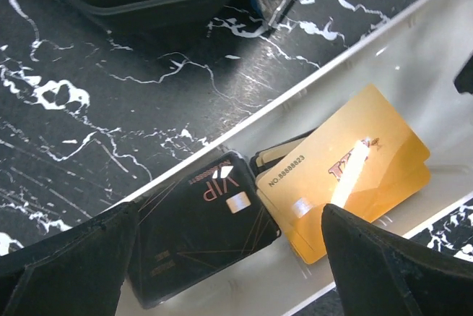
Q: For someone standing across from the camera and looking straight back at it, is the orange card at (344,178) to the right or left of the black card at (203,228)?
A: Left
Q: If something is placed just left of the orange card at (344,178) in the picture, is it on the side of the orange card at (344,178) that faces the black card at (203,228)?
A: Yes
